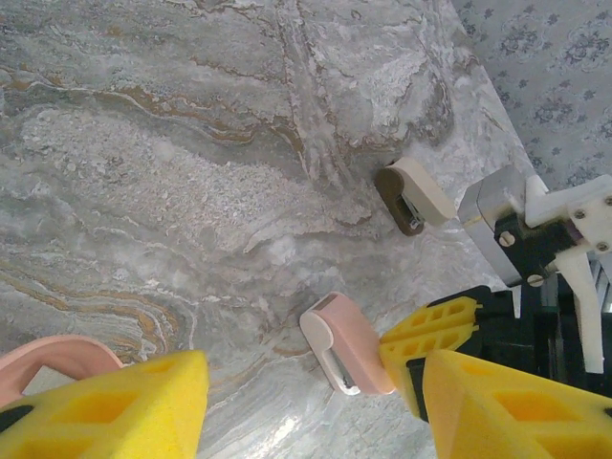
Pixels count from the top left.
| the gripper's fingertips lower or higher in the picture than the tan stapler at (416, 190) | Lower. |
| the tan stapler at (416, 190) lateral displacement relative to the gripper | Right: 79 millimeters. |
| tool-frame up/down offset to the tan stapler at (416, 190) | Down: 28 millimeters. |
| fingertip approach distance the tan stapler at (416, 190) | 211 millimeters. |
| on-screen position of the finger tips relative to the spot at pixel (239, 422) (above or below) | Above. |
